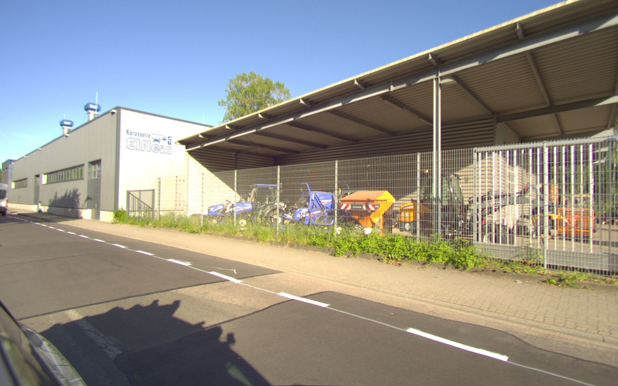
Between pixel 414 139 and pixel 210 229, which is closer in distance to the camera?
pixel 210 229

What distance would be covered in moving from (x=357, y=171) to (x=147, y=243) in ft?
41.9

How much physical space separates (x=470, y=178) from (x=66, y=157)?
33.6 meters

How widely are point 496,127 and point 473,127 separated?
95 cm

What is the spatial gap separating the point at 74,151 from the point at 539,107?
32.6 meters

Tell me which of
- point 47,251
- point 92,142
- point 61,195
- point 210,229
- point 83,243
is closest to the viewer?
point 47,251

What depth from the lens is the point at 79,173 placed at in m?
26.8

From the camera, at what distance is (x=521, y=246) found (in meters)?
6.63

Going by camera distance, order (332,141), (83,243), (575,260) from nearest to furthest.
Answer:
(575,260), (83,243), (332,141)

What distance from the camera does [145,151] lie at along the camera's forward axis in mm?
21902

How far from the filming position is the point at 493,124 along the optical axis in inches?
582

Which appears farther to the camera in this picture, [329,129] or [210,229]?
[329,129]

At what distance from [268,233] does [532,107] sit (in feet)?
41.1

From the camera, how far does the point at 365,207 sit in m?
10.7

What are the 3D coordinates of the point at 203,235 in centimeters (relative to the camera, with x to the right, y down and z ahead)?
(-398, 169, 1268)

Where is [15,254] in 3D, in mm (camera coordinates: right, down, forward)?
(-7039, 1476, 7822)

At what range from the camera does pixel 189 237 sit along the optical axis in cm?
1217

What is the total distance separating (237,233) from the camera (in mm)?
12149

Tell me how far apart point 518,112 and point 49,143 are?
41.1 meters

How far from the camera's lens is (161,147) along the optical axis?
2275 centimetres

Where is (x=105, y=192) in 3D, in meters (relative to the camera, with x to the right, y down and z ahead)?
(-13.40, 0.05, 21.66)

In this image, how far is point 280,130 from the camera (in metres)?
17.2

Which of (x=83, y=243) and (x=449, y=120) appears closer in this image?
(x=83, y=243)
